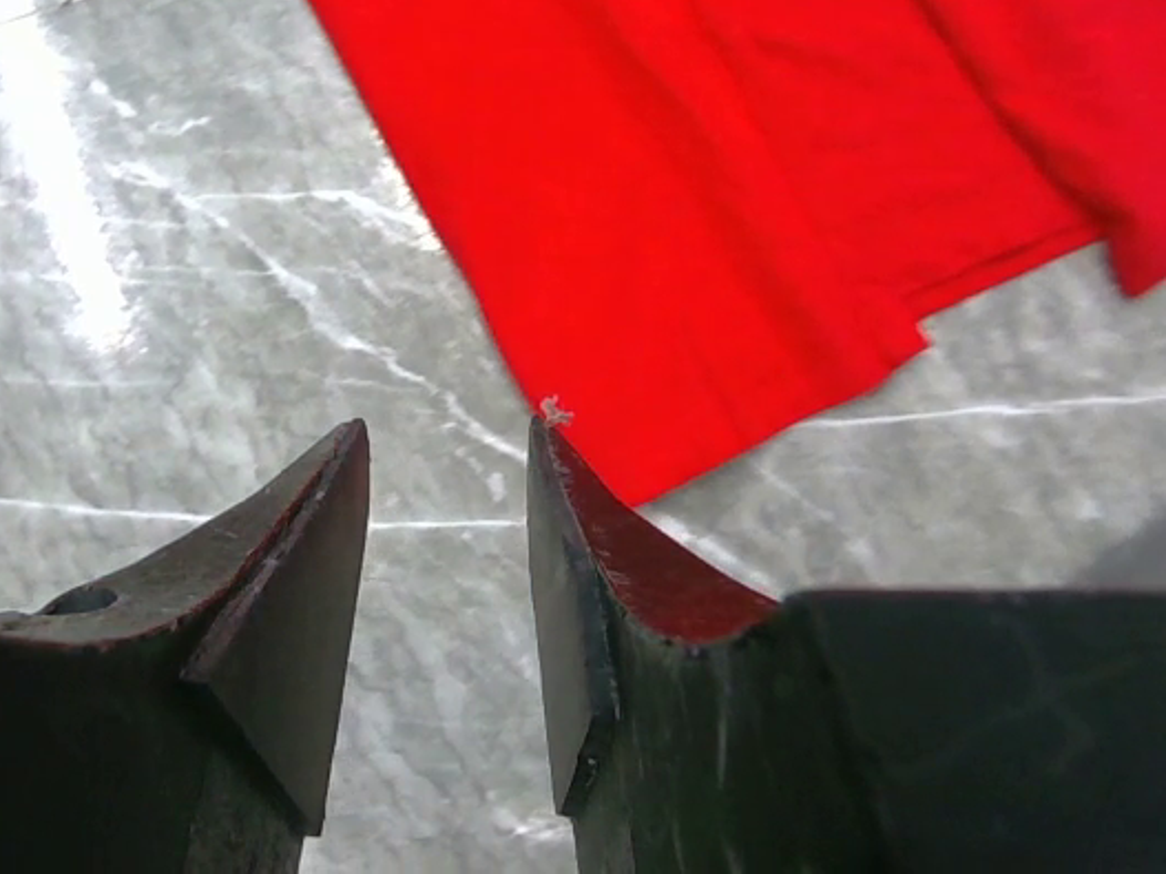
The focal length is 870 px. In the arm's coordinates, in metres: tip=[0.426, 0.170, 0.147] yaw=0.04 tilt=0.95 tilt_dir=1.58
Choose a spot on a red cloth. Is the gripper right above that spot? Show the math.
Red cloth: at (740, 89)
Spot straight below the gripper: (442, 427)
Gap right in the image ≈ 0.099 m
Gap up in the image ≈ 0.112 m
Image right, in the arm's axes = (cos(yaw), sin(yaw)) = (cos(0.04), sin(0.04)) = (0.999, 0.040)
Image up, in the arm's axes = (-sin(yaw), cos(yaw)) = (-0.040, 0.999)
Move = gap right × image right + gap up × image up = 0.099 × (0.999, 0.040) + 0.112 × (-0.040, 0.999) = (0.094, 0.116) m
Target = tip + move = (0.426, 0.170) + (0.094, 0.116) = (0.520, 0.286) m
Length of the move = √(0.094² + 0.116²) = 0.149 m
Lined up (within 0.02 m)? 0.149 ≥ 0.02, so no
